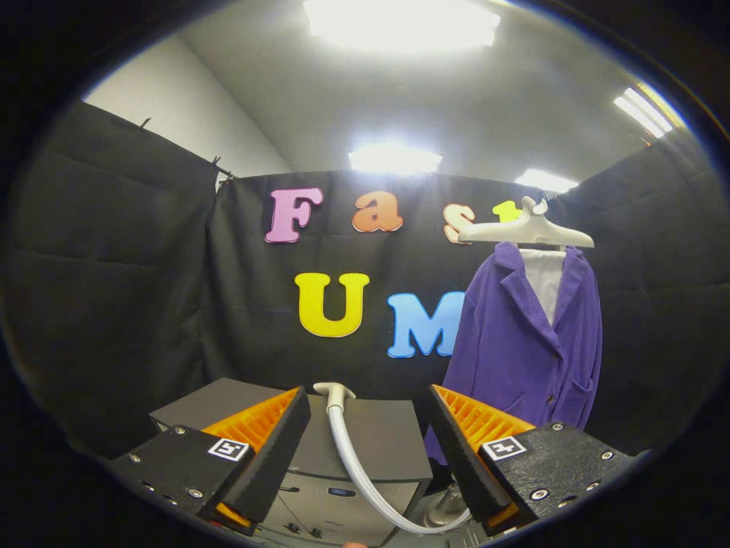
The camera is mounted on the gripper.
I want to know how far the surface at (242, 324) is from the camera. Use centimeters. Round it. approximately 93 centimeters
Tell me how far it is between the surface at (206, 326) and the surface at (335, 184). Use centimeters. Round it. approximately 95 centimeters
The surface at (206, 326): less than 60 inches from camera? yes
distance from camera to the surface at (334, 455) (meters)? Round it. approximately 0.30 meters
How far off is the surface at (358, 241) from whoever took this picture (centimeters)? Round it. approximately 109 centimeters
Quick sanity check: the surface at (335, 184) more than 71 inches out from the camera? no
